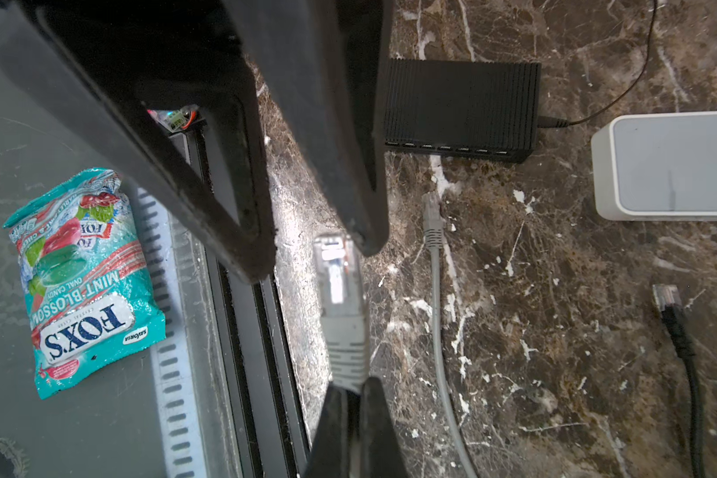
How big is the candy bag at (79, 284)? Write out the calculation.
Real span ≈ 16.6 cm
Edges: (50, 190), (104, 365)
Span in pixels = √((104 - 50)² + (365 - 190)²) = 183 px
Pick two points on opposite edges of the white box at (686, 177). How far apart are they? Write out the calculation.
Real span ≈ 7.2 cm
Edges: (683, 113), (688, 220)
Span in pixels = √((688 - 683)² + (220 - 113)²) = 107 px
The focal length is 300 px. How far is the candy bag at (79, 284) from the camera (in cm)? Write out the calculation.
Depth = focal length × real span / span in pixels = 300 × 16.6 / 183 = 27.2 cm
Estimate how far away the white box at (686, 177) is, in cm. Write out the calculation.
Depth = focal length × real span / span in pixels = 300 × 7.2 / 107 = 20.2 cm
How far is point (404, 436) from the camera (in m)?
0.23
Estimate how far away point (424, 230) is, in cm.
24.5
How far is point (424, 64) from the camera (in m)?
0.24
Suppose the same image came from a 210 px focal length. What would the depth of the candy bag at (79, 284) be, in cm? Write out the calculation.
Depth = focal length × real span / span in pixels = 210 × 16.6 / 183 = 19.0 cm
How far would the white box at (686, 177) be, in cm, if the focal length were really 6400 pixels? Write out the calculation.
Depth = focal length × real span / span in pixels = 6400 × 7.2 / 107 = 430.7 cm
